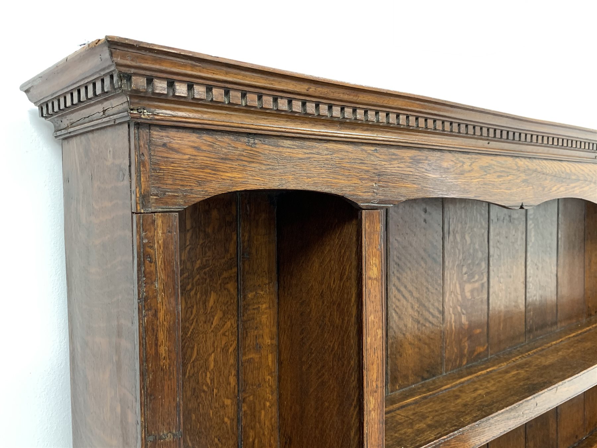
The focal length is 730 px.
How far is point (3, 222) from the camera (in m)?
1.05
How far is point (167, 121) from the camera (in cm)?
89.3
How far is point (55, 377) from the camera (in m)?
1.09
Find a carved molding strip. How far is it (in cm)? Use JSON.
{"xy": [80, 94], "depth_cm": 94.1}
